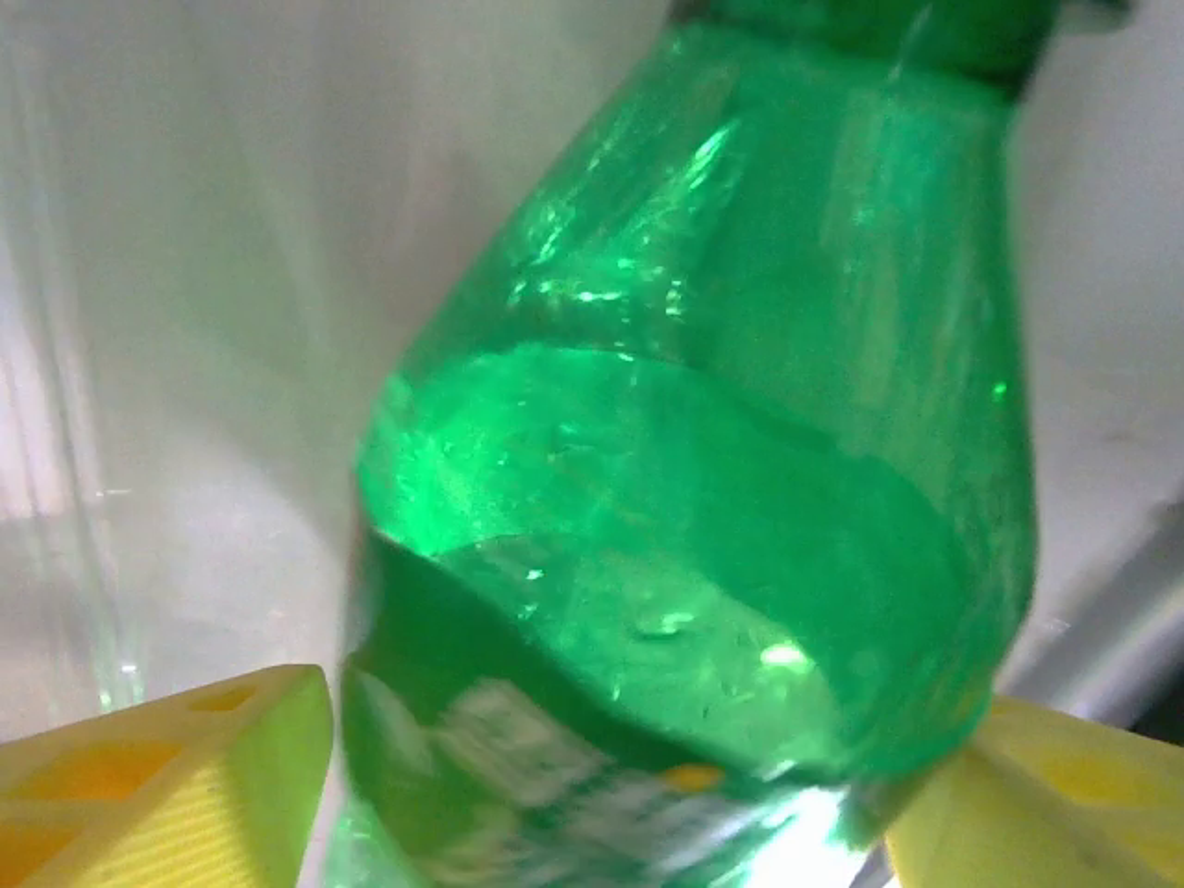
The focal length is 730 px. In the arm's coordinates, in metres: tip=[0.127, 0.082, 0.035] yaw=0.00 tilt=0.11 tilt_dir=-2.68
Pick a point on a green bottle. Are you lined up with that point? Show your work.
Green bottle: pixel (663, 350)
Where the gripper would land: (613, 583)
Error right in the image ≈ 0.005 m
Error up in the image ≈ 0.046 m
Image right, in the arm's axes = (cos(yaw), sin(yaw)) = (cos(0.00), sin(0.00)) = (1.000, 0.000)
Image up, in the arm's axes = (-sin(yaw), cos(yaw)) = (0.000, 1.000)
Move = error right × image right + error up × image up = 0.005 × (1.000, 0.000) + 0.046 × (0.000, 1.000) = (0.005, 0.046) m
Goal = tip + move = (0.127, 0.082) + (0.005, 0.046) = (0.132, 0.128) m
Distance to move = √(0.005² + 0.046²) = 0.046 m
Lined up (within 0.02 m)? 0.046 ≥ 0.02, so no
